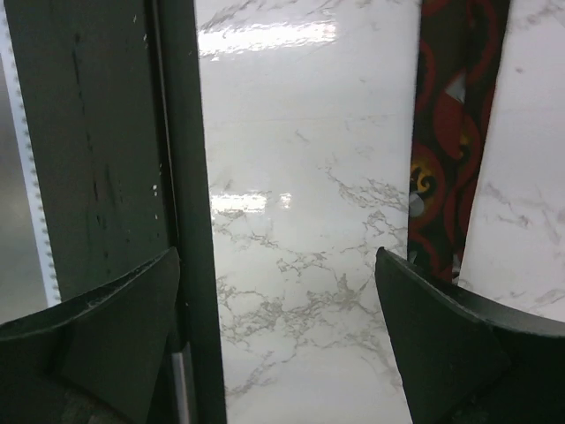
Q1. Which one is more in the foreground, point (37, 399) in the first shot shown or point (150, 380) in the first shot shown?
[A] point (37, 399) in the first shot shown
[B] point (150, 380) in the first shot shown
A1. A

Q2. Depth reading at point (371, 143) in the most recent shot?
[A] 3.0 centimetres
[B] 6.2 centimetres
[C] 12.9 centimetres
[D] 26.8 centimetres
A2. D

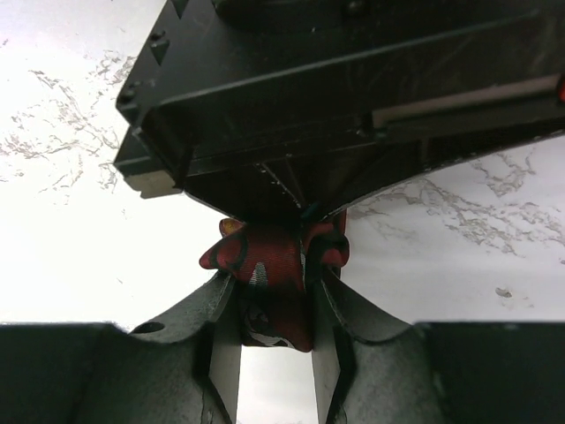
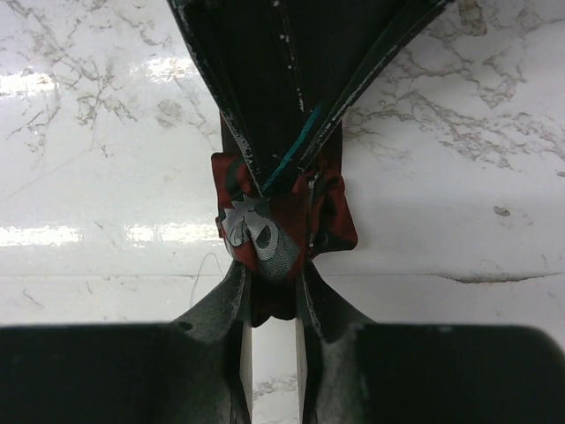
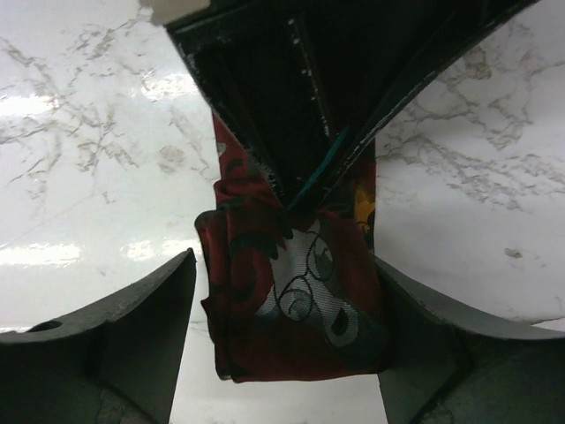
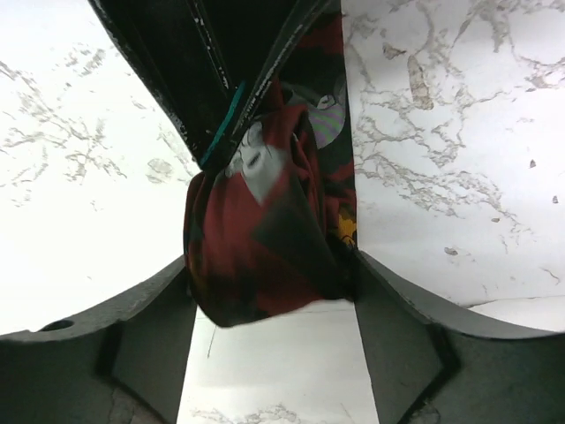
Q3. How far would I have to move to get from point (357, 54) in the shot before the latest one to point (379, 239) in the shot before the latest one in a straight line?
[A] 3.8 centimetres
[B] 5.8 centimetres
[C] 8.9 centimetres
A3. C

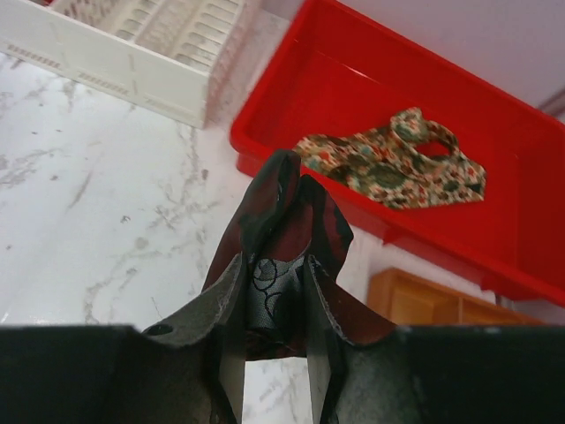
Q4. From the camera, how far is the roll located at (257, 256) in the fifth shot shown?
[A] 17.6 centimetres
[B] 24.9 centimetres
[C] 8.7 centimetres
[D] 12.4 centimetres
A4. D

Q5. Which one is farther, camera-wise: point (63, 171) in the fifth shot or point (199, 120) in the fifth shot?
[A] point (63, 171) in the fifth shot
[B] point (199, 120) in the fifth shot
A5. A

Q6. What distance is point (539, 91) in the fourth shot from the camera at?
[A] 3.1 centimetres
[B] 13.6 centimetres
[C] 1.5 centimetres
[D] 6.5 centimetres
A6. B

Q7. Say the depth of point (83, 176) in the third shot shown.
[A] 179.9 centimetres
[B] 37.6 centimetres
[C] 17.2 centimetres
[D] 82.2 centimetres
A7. C

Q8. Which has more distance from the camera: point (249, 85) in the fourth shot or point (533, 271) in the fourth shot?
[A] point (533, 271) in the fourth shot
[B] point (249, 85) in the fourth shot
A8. A

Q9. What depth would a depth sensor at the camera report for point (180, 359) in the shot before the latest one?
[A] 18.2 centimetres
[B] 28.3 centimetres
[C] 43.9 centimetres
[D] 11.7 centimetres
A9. D

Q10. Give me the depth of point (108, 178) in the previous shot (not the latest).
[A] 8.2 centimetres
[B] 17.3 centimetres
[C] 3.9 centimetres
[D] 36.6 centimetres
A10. B

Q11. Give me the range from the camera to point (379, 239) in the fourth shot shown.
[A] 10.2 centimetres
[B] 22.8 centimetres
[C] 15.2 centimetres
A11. C

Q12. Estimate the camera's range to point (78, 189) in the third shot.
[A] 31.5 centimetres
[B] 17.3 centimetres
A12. B

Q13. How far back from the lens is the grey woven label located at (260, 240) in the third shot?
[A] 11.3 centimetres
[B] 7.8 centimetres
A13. A

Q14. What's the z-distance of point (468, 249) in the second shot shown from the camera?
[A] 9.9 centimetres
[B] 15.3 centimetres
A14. B

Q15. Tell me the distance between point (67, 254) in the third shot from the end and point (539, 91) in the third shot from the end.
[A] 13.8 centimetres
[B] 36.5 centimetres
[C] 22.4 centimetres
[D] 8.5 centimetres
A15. C

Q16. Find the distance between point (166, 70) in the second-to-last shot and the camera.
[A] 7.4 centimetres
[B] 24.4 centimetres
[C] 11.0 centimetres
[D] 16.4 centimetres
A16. C

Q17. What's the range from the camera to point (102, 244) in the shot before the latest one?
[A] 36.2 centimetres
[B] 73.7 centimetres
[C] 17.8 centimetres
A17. C

